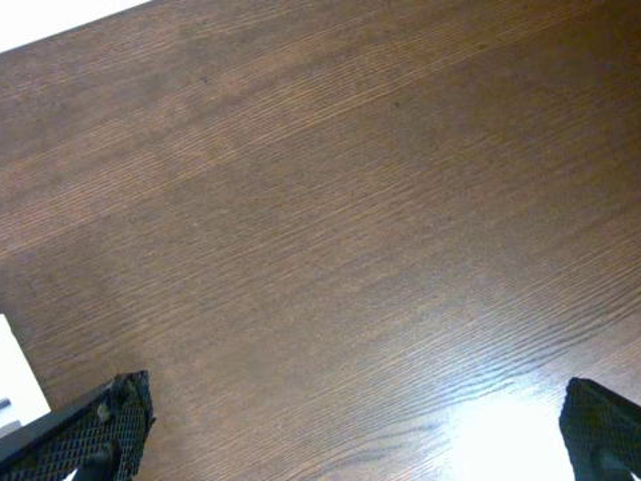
Measured in 3D, the distance from the point at <54, 396> to the point at <176, 74> is 273 millimeters.
distance from the point at <22, 48> to the point at <208, 191> is roughly 191 millimeters
In the real scene, the point at <250, 441> and the point at <199, 140> are separated by 247 millimeters, point to point.
